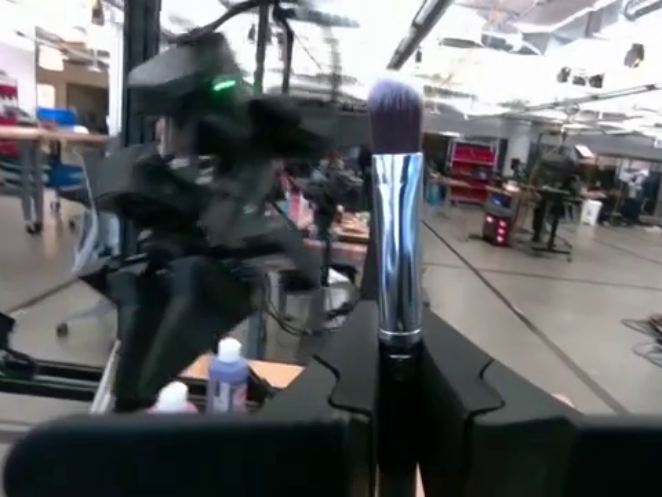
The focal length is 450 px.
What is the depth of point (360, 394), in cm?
6.3
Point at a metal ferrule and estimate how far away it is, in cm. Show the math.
Location: (397, 167)
Edge pixels: (397, 155), (397, 345)
Span in the image = 345 - 155 = 190 px
Actual span ≈ 3.5 cm
Distance = focal length · actual span / span in the image = 450 · 3.5 / 190 = 8.3 cm
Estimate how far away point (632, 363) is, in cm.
311.1
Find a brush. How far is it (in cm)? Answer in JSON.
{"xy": [395, 97], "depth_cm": 7.5}
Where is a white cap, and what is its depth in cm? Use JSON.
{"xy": [174, 399], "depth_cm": 45.0}
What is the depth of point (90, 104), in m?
4.587
